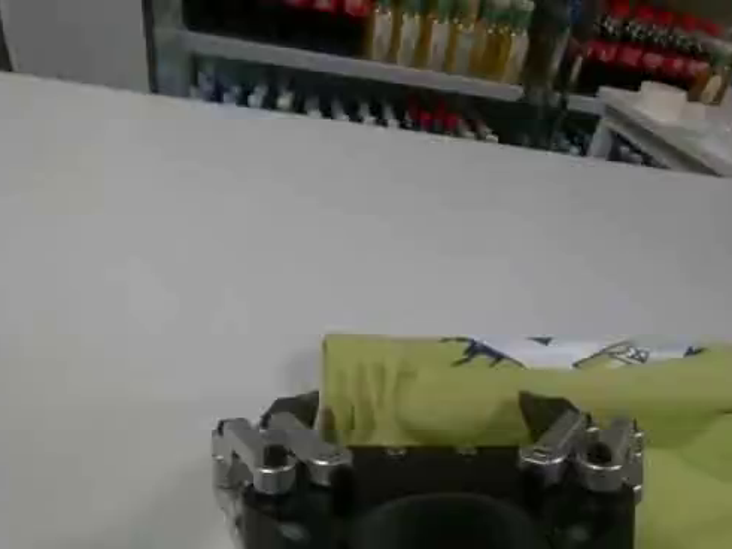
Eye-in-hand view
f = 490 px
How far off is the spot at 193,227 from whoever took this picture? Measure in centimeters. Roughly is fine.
37 centimeters
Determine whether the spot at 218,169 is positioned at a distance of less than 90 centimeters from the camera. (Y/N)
Y
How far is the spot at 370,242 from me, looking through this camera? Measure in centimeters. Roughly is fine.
39 centimeters
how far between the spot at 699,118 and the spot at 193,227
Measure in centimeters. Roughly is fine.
120 centimeters
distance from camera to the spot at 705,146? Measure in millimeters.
857 millimeters
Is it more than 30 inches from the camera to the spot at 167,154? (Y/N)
N
